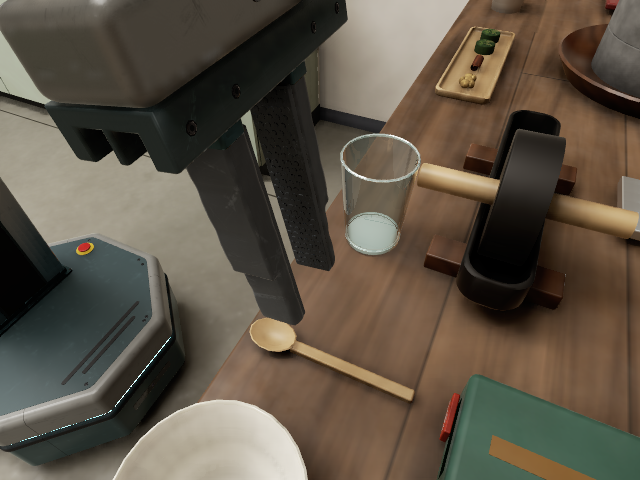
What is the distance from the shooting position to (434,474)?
11.51 inches

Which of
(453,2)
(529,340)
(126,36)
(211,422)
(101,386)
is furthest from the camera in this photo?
(453,2)

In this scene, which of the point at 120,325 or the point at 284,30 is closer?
the point at 284,30

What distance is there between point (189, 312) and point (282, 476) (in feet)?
3.926

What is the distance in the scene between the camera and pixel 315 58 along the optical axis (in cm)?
192.1

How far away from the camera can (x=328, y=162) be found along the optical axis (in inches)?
76.26

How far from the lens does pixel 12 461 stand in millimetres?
1094

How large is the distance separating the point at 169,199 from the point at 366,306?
1560mm

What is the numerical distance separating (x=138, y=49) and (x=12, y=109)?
279.1 centimetres

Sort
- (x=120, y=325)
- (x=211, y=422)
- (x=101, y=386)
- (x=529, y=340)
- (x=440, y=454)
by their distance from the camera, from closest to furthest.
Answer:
(x=211, y=422) < (x=440, y=454) < (x=529, y=340) < (x=101, y=386) < (x=120, y=325)

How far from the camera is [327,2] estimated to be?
18.4 cm

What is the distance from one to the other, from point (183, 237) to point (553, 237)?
1.408 m

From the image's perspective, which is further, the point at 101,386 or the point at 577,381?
the point at 101,386

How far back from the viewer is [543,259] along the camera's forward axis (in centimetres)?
42.2

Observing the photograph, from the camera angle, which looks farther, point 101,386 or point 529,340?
point 101,386

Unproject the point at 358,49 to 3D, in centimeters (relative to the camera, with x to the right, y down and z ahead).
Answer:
(16.6, -82.1, 185.0)

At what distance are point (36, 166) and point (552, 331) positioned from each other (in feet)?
7.242

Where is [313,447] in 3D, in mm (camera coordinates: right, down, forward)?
(-5, 148, 305)

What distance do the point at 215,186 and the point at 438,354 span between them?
255mm

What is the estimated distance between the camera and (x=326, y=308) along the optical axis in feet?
1.266

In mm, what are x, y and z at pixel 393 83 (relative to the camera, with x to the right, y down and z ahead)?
(323, -688, 1885)

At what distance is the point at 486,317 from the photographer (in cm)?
37.7

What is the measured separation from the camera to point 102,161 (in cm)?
196.6
